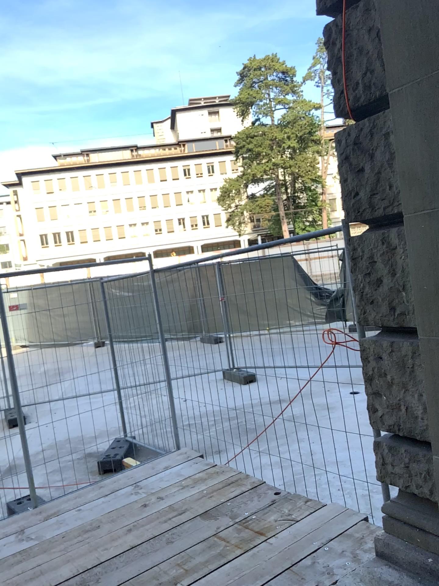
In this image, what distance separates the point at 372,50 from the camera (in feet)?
6.80

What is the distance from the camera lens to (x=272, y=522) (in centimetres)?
290

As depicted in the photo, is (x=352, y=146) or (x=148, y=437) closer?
(x=352, y=146)

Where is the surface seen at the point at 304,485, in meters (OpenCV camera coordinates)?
(0.70, 1.62, 3.98)

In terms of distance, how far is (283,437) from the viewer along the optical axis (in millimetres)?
4855

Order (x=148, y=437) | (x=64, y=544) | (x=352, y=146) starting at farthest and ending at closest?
(x=148, y=437), (x=64, y=544), (x=352, y=146)

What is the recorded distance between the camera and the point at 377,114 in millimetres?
2154

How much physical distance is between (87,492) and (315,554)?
1900 millimetres

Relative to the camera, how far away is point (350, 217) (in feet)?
7.74

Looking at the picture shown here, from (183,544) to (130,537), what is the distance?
14.6 inches

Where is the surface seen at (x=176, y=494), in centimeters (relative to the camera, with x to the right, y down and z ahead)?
(-30, 146, 344)

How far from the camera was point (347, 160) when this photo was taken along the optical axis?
2.27 metres

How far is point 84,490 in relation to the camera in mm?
3760

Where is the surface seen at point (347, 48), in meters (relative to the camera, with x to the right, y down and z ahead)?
(0.59, -1.10, 2.25)

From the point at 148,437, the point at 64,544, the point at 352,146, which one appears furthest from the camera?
the point at 148,437

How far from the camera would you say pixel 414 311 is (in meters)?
2.01

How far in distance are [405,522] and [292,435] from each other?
2592 millimetres

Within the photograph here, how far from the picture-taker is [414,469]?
2.22 m

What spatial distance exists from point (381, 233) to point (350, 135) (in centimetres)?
48

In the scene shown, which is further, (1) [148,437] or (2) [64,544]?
(1) [148,437]

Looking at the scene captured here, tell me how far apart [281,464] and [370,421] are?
2.23 metres

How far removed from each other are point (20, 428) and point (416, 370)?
2.94 m
